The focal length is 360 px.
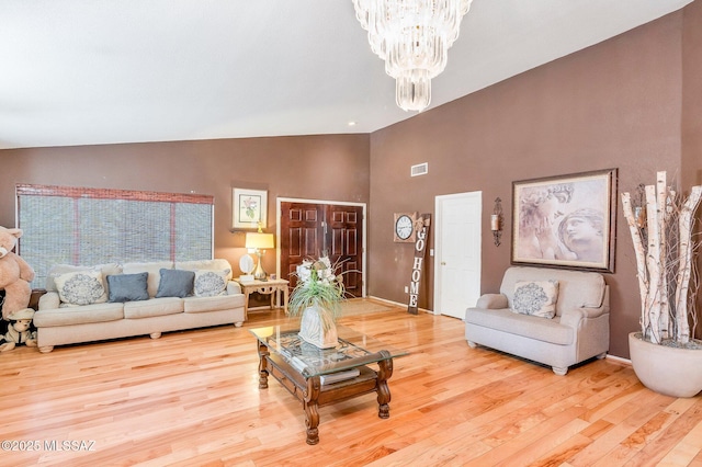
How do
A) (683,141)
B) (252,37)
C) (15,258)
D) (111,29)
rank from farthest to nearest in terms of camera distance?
1. (15,258)
2. (683,141)
3. (252,37)
4. (111,29)

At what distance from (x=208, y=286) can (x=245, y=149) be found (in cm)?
242

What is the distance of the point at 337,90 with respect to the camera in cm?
436

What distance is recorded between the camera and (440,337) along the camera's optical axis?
4.55 m

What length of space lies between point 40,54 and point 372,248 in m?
5.57

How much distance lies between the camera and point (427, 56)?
7.44 feet

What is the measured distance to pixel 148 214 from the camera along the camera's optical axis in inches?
206

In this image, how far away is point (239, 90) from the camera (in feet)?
12.3

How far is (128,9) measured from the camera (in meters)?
2.15

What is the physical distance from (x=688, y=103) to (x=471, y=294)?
3216 mm

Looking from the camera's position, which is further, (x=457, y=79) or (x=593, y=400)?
(x=457, y=79)

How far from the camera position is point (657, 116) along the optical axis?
351 centimetres

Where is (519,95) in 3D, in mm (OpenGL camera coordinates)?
(2206, 1803, -4676)

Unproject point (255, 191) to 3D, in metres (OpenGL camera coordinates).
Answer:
(-1.64, 0.72, -6.11)

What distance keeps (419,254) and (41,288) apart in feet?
17.4

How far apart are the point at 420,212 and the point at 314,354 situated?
13.0 feet

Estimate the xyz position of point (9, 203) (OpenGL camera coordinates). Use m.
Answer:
(-4.31, 0.38, -4.50)

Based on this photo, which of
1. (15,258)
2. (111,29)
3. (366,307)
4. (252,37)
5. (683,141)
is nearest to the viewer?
(111,29)

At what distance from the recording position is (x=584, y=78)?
4.03 m

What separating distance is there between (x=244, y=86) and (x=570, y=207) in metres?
3.87

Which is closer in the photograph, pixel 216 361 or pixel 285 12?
pixel 285 12

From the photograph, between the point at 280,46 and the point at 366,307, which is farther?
the point at 366,307

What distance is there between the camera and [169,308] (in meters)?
4.50
